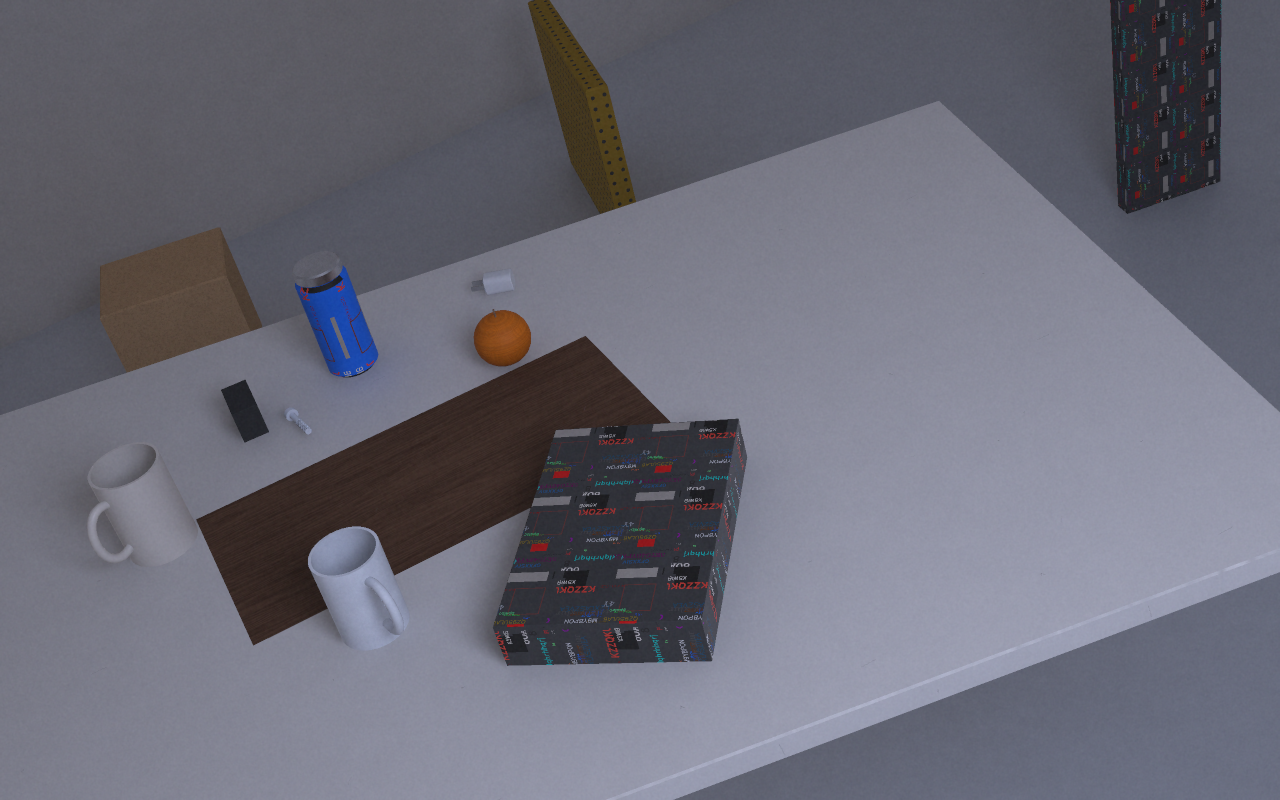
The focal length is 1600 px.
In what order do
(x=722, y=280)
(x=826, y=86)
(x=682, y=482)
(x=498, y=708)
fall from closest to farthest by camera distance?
(x=498, y=708) < (x=682, y=482) < (x=722, y=280) < (x=826, y=86)

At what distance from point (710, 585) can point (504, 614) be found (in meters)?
0.191

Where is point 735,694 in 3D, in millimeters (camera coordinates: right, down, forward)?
(84, 258, 1402)

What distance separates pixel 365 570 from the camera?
1.495 meters

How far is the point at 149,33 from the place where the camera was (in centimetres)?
382.7

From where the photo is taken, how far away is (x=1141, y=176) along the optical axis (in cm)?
334.6

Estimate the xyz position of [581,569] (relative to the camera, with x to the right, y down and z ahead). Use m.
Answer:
(-0.055, 0.158, 1.493)

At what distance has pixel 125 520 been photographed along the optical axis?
5.518ft

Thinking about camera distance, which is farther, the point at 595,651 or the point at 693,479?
the point at 693,479

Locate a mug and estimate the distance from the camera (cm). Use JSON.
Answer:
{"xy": [360, 592], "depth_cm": 150.3}

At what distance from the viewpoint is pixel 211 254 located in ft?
11.575

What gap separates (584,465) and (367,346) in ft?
1.404

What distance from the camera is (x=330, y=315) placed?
1.872 meters

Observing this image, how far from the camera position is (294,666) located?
1.550 meters

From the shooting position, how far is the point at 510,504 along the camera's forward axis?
5.498ft

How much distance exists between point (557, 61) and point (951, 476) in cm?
231.4

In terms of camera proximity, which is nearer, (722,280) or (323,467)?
(323,467)

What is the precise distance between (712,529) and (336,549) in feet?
1.201
